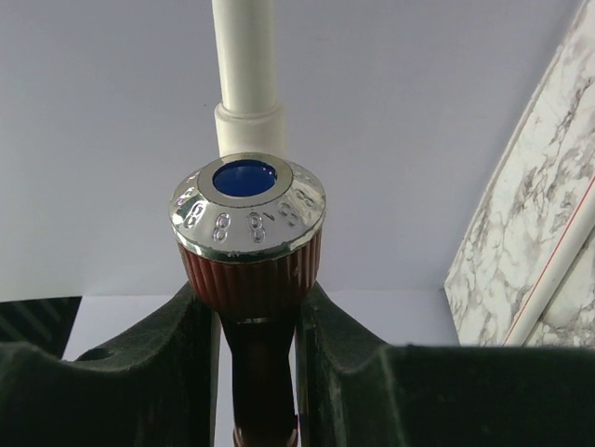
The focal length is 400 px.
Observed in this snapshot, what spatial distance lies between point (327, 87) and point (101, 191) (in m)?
0.453

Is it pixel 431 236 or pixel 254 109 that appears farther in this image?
pixel 431 236

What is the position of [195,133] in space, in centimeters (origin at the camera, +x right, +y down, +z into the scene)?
(-16.6, -14.5, 64.5)

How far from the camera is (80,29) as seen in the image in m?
0.514

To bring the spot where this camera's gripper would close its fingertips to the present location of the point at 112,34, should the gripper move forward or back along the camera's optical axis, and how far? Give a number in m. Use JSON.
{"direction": "forward", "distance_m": 0.373}

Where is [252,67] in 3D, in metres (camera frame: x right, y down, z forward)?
(-0.019, -0.064, 0.165)

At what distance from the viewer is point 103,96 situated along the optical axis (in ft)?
1.926

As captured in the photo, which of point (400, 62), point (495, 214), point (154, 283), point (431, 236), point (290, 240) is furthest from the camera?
point (154, 283)

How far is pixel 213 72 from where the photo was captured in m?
0.569

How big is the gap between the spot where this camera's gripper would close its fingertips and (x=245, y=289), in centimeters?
5.6

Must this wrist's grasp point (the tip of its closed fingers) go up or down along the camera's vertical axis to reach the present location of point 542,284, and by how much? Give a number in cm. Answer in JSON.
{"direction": "down", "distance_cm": 6.5}

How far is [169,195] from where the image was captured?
74.6cm

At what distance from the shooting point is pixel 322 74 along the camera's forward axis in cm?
58.0

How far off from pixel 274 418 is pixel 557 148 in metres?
0.593

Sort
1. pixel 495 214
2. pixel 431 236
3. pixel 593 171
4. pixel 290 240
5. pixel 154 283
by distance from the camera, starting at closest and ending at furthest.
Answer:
pixel 290 240 → pixel 593 171 → pixel 495 214 → pixel 431 236 → pixel 154 283

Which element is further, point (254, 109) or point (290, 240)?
point (254, 109)

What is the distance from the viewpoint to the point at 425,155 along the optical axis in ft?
2.320

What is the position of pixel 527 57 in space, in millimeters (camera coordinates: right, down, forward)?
(320, -232, 580)

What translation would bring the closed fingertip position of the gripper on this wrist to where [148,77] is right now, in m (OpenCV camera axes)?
(-0.202, -0.230, 0.421)

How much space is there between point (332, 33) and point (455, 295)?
638mm

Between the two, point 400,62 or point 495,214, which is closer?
point 400,62

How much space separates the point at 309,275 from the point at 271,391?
0.124 feet

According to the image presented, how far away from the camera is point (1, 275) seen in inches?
36.20

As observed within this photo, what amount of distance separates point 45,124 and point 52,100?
52mm

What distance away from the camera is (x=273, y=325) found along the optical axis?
0.105 metres

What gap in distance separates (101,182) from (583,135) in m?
0.739

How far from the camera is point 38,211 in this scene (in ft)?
2.510
